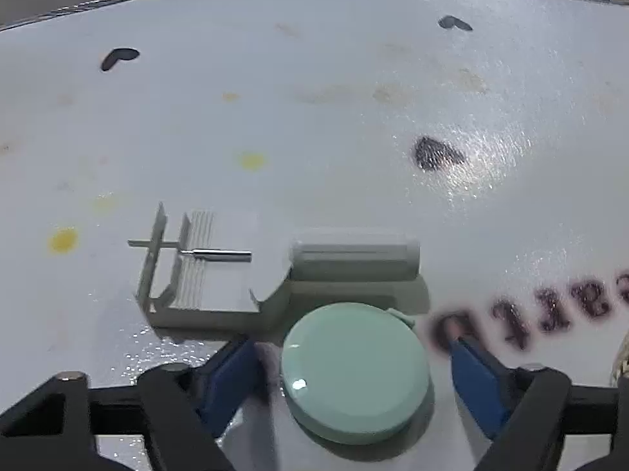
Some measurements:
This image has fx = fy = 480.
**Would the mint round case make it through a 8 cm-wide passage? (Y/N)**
Y.

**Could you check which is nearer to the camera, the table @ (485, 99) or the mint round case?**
The mint round case is closer.

